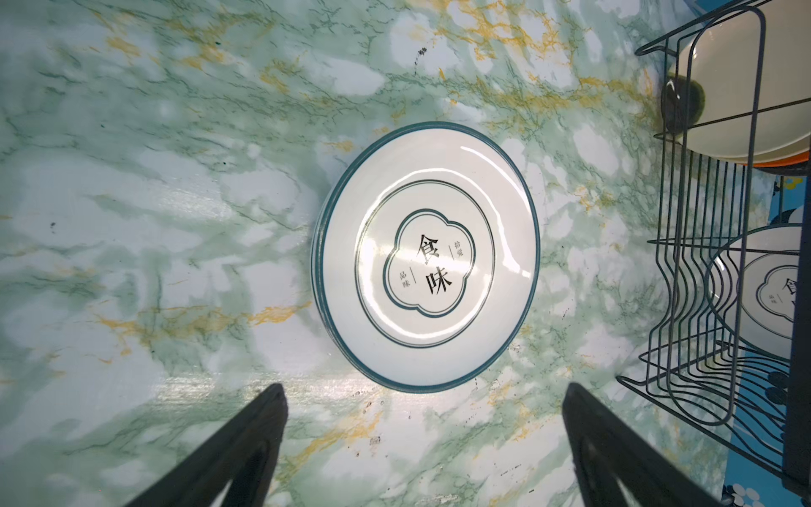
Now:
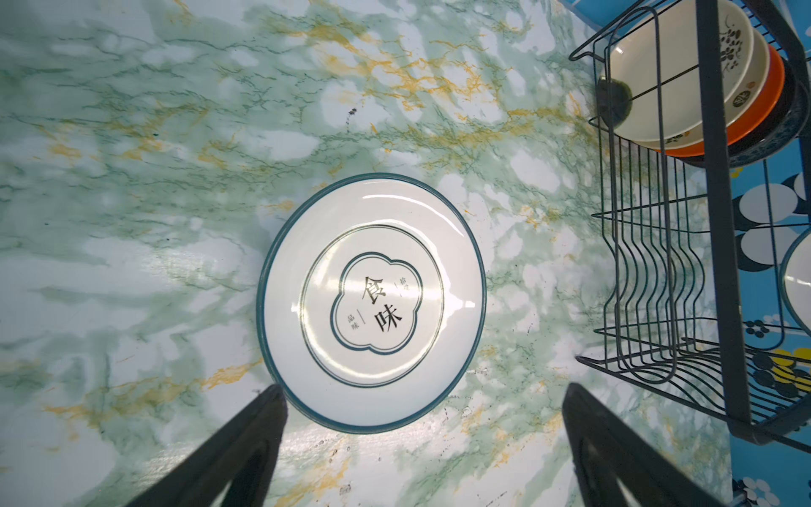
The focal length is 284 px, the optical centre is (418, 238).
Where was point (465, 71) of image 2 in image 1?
[543, 24]
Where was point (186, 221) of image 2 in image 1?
[243, 146]
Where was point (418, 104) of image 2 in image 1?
[490, 55]
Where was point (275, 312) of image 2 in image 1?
[332, 258]
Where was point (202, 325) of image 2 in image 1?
[253, 259]
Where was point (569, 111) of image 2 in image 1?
[641, 89]
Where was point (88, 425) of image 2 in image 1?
[139, 343]
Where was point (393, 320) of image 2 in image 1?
[443, 283]
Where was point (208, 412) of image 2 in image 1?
[253, 348]
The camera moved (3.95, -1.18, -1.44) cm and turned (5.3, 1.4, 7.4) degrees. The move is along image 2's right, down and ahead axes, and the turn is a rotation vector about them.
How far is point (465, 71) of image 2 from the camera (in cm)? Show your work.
Match in image 1: (543, 24)
Lens distortion: small, but non-square pixels can throw off triangulation
Depth ~ 31.5 cm
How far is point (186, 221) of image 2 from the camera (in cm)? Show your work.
Match in image 1: (243, 146)
Lens distortion: small
Corrected for the turn = (243, 146) rotated by (-5.3, -1.4, -7.4) degrees = (229, 196)
Shift in x = 229 - 186 = 43 px
Pixels from centre = 229 - 418 = -189 px
Depth = (focal length * move right - pixels from centre * move ahead) / shift = (284 * 3.95 - (-189) * (-1.44)) / 43 = (1121.8 - 272.16) / 43 = 849.64 / 43 = 19.8 cm
